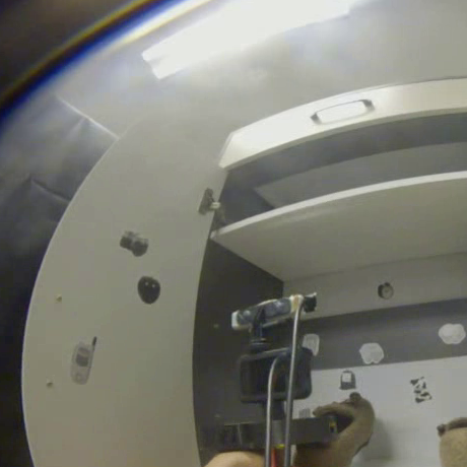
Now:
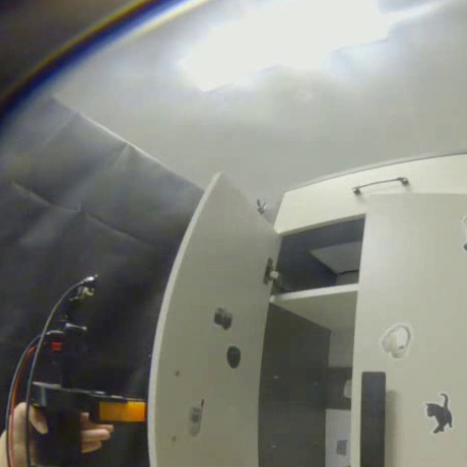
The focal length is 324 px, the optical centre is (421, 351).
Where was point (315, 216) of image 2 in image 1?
[262, 145]
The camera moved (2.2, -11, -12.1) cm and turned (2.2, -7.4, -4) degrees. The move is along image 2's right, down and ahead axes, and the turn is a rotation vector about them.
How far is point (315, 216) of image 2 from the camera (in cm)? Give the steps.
Match in image 1: (262, 145)
Lens distortion: too large to triangulate
Depth by eye ≈ 58.8 cm
